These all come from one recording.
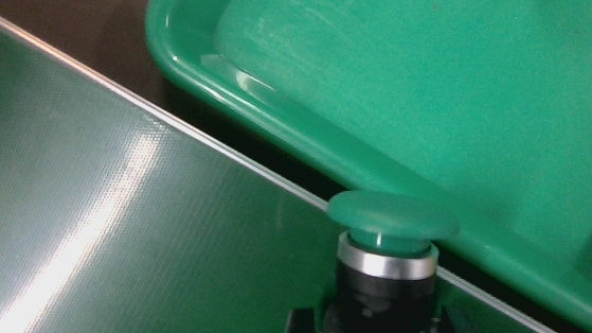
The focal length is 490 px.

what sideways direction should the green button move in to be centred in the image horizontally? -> Left
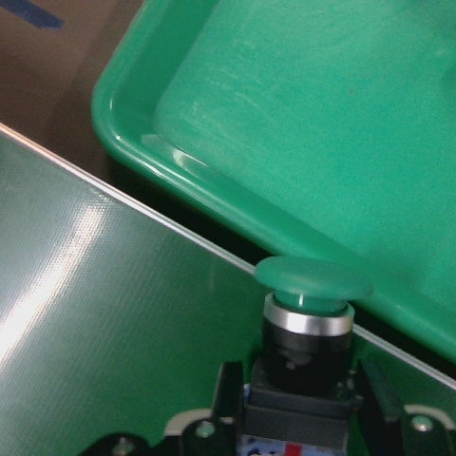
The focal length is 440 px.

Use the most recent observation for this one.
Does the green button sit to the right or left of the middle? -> Right
